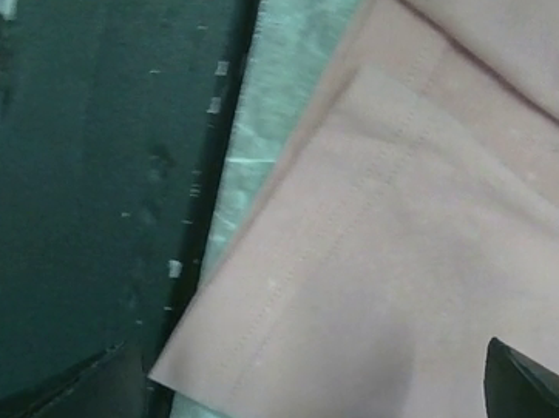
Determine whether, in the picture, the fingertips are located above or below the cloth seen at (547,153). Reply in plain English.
The fingertips appear below the cloth seen at (547,153) in the picture.
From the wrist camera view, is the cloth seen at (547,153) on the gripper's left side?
no
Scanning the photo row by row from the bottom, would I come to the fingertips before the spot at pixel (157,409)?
No.
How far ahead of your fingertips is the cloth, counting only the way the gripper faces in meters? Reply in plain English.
Around 0.075 metres to go.
